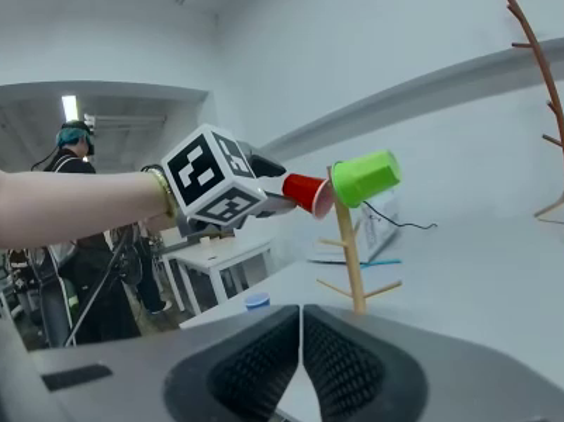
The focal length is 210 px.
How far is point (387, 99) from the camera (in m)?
1.096
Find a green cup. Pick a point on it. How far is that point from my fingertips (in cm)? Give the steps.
Where the fingertips would meet: at (287, 296), depth ~ 10.7 cm
Green cup: at (359, 179), depth ~ 26.6 cm
Forward = object depth - fingertip depth = 26.6 - 10.7 = 15.9 cm
Right of the fingertips ~ 8.2 cm
Down from the fingertips ~ -7.6 cm
Distance = sqrt(forward**2 + right**2 + down**2) = sqrt(15.9**2 + 8.2**2 + (-7.6)**2) = 19.4 cm
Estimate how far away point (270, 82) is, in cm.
147.4
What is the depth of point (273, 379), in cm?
7.9
